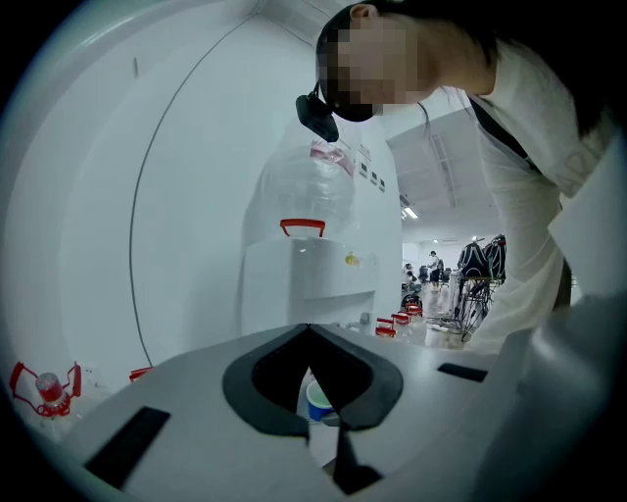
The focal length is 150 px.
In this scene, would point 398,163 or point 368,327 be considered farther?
point 398,163

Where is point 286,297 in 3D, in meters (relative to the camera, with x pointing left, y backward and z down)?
(0.044, -0.240, 0.079)

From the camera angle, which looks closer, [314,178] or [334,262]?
[334,262]

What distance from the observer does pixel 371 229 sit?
902 millimetres

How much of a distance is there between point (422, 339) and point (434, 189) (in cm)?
492.2

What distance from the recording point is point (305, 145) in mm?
360

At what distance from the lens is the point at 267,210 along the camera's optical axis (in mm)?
432

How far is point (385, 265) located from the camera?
40.70 inches

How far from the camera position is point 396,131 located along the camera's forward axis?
1.27m

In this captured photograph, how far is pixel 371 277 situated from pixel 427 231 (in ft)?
20.92

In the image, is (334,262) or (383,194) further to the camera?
(383,194)

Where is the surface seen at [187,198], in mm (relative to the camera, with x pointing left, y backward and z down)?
(351, -328, -147)

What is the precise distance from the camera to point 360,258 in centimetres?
34.5

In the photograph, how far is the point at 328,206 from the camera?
0.39 m

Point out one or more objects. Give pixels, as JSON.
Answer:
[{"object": "cup", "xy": [318, 400]}]

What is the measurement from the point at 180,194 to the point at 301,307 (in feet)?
1.43

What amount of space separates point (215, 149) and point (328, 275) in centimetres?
50.6

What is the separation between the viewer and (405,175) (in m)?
3.53
